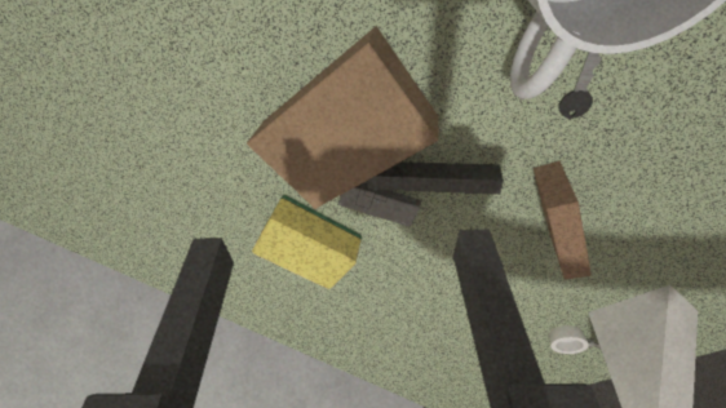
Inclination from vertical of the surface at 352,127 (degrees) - 90°
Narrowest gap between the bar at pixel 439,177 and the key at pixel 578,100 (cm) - 5.4 centimeters
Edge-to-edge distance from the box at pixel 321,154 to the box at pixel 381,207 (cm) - 0.4 centimeters
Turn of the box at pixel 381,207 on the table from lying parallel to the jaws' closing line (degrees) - 16°
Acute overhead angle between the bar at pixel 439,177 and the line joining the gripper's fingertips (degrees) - 2°
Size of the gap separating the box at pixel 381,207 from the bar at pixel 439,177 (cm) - 1.1 centimeters
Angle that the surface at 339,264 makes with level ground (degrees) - 1°
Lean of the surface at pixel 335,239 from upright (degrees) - 0°
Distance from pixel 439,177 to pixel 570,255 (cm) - 11.4 centimeters
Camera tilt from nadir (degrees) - 42°
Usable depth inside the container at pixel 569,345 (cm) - 1.2 centimeters
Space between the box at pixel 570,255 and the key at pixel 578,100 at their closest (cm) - 3.6 centimeters
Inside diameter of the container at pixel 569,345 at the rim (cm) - 2.9 centimeters
